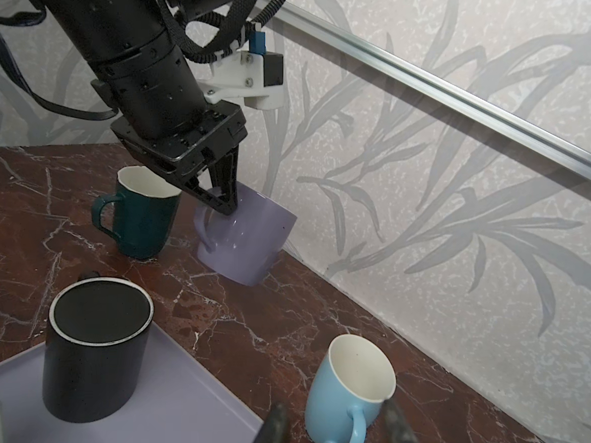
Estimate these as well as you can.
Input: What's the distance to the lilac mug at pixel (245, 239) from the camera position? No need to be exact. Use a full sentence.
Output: The lilac mug at pixel (245, 239) sits 33 centimeters from the camera.
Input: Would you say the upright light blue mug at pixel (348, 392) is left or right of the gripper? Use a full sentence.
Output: To reach the upright light blue mug at pixel (348, 392), the hand has to go right.
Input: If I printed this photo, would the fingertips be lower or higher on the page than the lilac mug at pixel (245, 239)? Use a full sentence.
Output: In the photo, the fingertips appear lower than the lilac mug at pixel (245, 239).
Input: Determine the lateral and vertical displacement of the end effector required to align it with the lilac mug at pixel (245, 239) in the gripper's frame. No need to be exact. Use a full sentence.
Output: It's 9 centimeters left and 8 centimeters down in the gripper's frame.
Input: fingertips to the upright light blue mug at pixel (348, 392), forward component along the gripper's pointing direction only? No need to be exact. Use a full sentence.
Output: Looking down the gripper's axis, the fingertips are behind the upright light blue mug at pixel (348, 392) by 17 centimeters.
